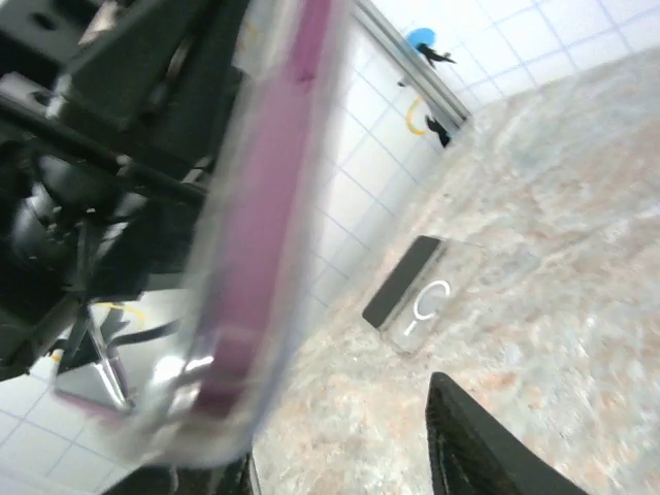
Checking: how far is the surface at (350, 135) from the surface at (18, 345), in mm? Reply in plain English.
Approximately 651 millimeters.

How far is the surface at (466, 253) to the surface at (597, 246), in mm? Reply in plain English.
It's about 158 millimeters.

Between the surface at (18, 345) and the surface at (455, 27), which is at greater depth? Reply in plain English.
It's the surface at (455, 27).

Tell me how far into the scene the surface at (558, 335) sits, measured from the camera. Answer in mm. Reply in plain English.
The camera is 323 millimeters from the surface at (558, 335).

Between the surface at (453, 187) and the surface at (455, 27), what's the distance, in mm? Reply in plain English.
Best guess: 263 millimeters.

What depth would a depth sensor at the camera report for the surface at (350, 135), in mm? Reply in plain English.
Its depth is about 759 millimeters.

